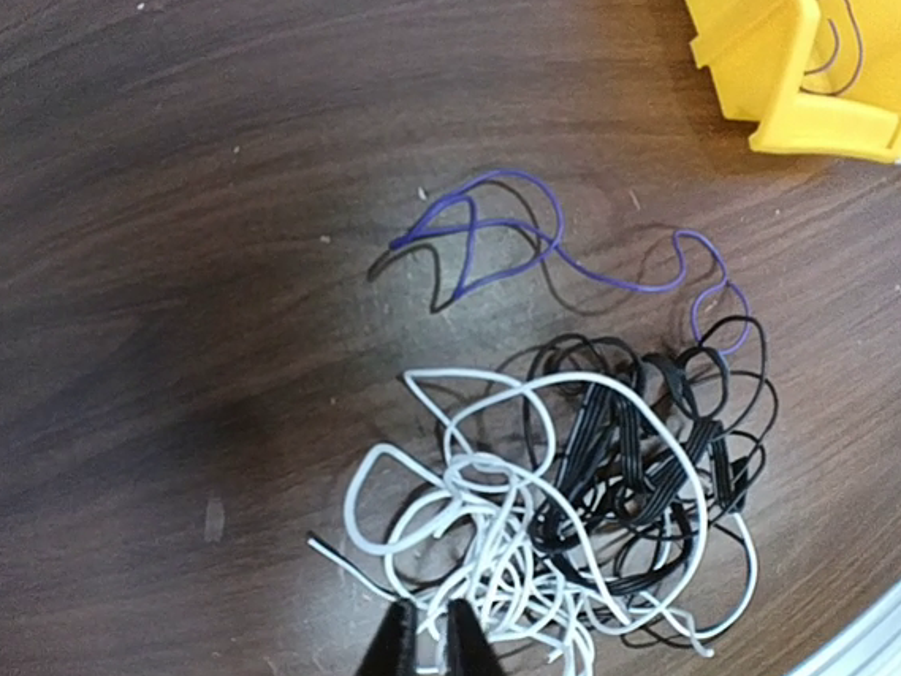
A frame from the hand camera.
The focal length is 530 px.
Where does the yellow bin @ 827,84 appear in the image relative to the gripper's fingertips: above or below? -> The yellow bin @ 827,84 appears above the gripper's fingertips in the image.
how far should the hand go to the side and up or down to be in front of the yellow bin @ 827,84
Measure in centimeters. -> 22.7 cm to the right and 13.2 cm up to line up with the yellow bin @ 827,84.
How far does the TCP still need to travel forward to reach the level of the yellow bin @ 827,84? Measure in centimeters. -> Approximately 20.3 cm.
